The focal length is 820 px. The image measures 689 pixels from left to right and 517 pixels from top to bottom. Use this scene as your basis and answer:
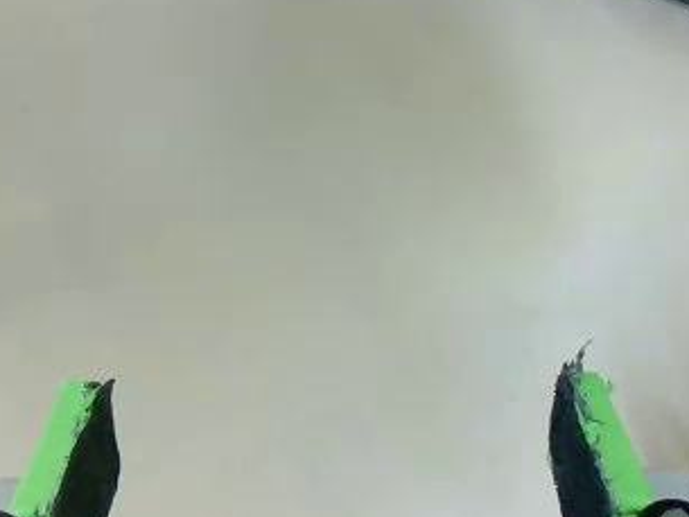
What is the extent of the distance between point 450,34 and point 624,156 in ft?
0.221

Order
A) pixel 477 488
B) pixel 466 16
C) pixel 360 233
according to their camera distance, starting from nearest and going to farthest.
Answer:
pixel 466 16 < pixel 360 233 < pixel 477 488

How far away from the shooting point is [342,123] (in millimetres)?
249

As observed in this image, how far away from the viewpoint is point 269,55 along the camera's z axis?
245mm

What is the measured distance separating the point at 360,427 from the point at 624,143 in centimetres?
12.9

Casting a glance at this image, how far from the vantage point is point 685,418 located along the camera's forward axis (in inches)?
10.62

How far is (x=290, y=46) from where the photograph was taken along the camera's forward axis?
244 mm

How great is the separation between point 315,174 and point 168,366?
85 millimetres

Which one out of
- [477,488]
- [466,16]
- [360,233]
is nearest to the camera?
[466,16]

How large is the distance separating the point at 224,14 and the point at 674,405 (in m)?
0.201

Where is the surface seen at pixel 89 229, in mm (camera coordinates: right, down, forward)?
(-86, -9, 265)

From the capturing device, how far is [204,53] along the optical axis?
246mm

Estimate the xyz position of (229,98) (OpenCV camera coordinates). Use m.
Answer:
(-0.036, -0.050, 0.250)

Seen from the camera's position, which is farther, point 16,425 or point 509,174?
point 16,425

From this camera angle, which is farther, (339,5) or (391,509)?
(391,509)

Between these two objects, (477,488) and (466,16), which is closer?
(466,16)

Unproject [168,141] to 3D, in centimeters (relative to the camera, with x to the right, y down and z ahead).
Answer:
(-5.6, -3.7, 25.5)

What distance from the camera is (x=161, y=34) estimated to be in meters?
0.246

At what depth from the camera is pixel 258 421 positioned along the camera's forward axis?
28.0cm

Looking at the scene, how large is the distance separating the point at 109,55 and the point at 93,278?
0.076 m

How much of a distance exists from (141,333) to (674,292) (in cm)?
18.0

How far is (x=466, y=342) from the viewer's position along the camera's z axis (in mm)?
267

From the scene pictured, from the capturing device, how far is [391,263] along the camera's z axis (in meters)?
0.261
